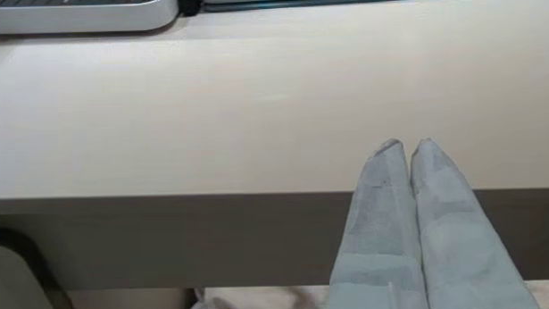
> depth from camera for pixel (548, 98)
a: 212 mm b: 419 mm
b: 419 mm
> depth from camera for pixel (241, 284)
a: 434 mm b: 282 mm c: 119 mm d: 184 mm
a: 434 mm
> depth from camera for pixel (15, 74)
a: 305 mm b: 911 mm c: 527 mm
c: 527 mm
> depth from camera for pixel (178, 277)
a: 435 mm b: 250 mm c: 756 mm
a: 435 mm
